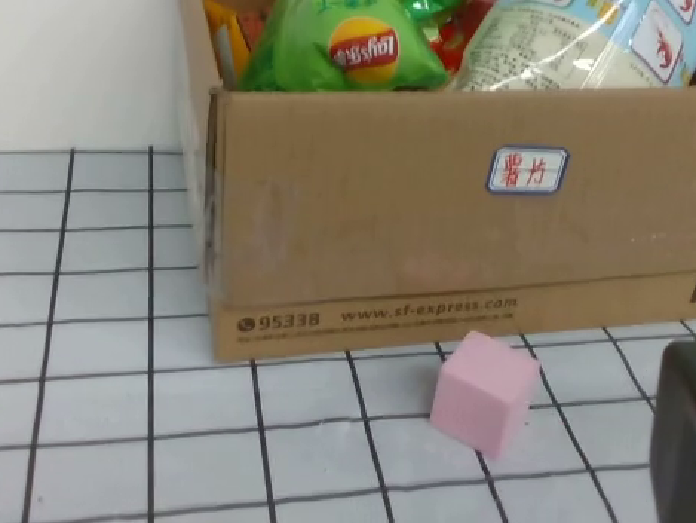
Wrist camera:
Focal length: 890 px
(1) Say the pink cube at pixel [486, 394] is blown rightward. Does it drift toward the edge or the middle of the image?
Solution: the edge
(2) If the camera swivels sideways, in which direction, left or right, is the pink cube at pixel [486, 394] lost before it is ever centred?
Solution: left
